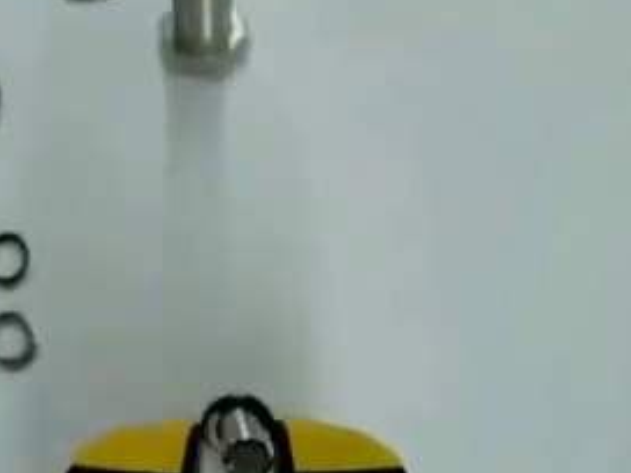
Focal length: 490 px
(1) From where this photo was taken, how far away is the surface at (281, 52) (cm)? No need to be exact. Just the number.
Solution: 17
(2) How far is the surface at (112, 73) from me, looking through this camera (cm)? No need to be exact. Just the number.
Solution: 16
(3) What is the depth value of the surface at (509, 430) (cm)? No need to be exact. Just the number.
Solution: 15
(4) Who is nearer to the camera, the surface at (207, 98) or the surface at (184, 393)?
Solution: surface at (184, 393)
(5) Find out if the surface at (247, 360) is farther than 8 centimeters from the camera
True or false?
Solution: True
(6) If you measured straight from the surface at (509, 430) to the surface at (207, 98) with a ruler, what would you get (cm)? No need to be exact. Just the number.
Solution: 16
